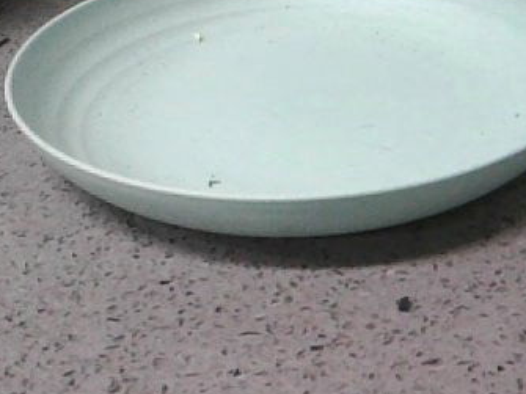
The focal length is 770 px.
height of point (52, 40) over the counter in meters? 0.024
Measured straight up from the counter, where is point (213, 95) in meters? 0.000
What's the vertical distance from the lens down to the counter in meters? 0.133
